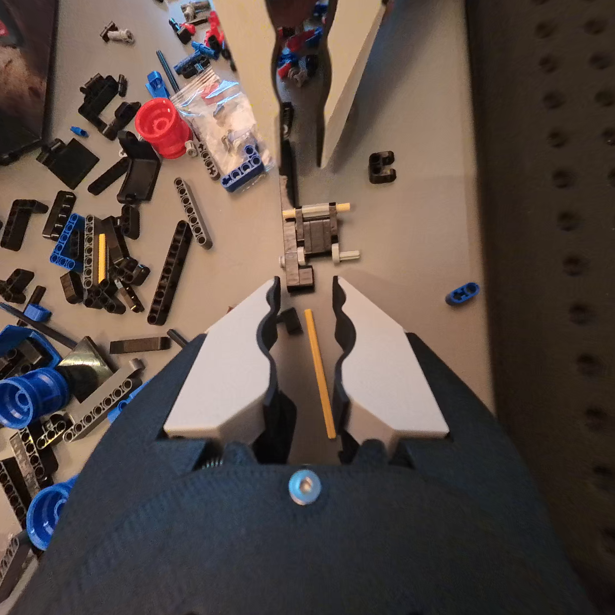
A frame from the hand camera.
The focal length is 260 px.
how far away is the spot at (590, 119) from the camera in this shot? 126mm
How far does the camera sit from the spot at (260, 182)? 176mm
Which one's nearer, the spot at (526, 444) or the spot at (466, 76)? The spot at (526, 444)
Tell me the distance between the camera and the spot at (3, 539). 162mm
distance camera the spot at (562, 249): 119mm
